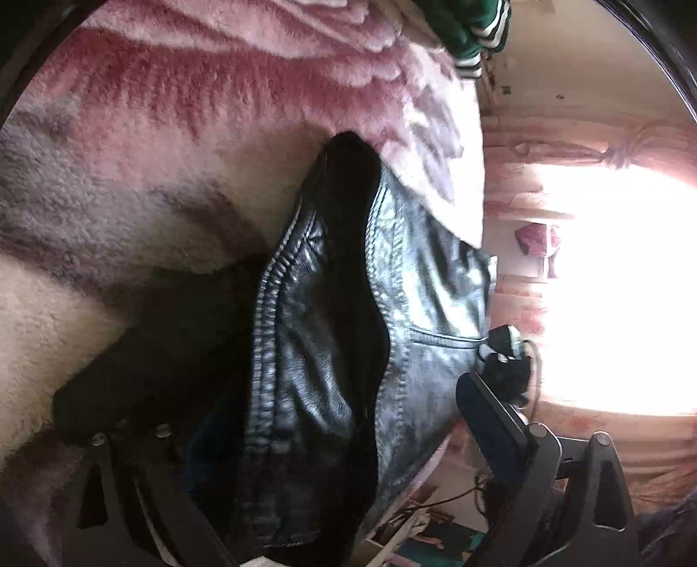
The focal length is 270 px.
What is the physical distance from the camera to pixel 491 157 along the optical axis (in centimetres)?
104.5

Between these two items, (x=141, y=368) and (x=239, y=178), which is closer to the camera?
(x=141, y=368)

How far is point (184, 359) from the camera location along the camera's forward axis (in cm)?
9.4

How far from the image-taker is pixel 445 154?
1.135 ft

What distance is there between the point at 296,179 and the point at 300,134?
30 millimetres

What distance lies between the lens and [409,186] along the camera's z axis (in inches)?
9.92

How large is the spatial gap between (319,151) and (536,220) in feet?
3.818

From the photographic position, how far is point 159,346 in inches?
3.39

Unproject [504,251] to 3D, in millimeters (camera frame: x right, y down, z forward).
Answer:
(677, -191, 1017)

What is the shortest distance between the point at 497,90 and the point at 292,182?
1.604 metres

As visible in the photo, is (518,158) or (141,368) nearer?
(141,368)

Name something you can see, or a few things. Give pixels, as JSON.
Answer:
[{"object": "black leather jacket", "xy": [331, 349]}]

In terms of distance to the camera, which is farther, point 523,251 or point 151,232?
point 523,251

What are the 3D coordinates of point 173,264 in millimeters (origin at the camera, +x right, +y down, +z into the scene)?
(-71, -12, 91)

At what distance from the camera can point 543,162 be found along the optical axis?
0.878 m

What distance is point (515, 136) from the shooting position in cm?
96.1

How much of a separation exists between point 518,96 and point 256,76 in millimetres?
1621

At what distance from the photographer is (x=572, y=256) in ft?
2.739
